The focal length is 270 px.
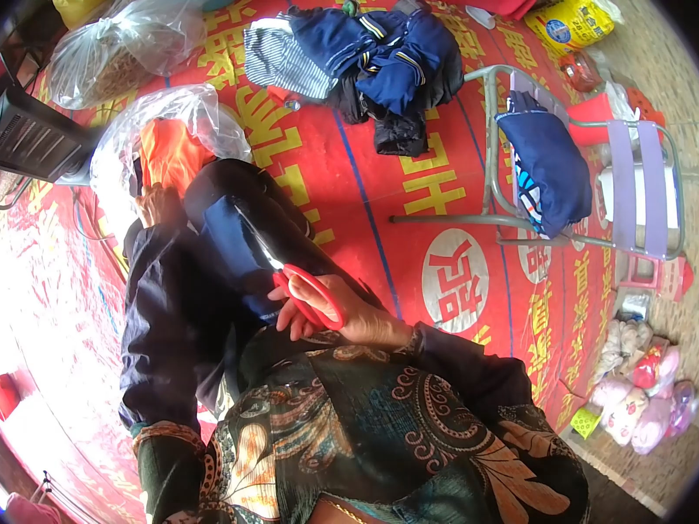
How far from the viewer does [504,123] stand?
41.9cm

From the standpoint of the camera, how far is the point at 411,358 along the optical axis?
311 millimetres

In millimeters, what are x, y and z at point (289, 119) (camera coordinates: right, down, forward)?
(-189, -457, 758)

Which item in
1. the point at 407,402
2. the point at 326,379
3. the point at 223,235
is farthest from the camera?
the point at 223,235

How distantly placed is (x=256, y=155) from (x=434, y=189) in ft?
2.009

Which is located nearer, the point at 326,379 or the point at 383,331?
the point at 326,379

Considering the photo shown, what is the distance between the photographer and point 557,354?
1.265m

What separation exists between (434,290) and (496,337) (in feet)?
1.504

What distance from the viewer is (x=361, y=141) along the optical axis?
813 mm

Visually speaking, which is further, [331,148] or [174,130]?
[331,148]

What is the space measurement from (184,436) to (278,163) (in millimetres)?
752

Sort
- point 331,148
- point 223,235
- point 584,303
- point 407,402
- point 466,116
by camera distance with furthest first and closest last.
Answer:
point 584,303
point 466,116
point 331,148
point 223,235
point 407,402

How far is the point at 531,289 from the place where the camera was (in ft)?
3.658

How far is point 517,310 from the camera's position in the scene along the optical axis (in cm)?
109.3

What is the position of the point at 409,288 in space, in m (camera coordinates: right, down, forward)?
(0.211, 0.094, 0.919)

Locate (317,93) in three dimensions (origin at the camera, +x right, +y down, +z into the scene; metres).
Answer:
(-0.082, -0.464, 0.627)

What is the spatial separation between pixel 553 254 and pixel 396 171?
1.009 m

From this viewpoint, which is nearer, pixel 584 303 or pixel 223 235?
pixel 223 235

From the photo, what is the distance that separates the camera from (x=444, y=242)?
935 millimetres

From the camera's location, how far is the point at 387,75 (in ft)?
1.704

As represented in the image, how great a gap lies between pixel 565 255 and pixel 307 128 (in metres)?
1.518

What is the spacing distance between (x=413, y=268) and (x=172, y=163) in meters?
0.823

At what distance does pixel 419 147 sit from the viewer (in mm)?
792
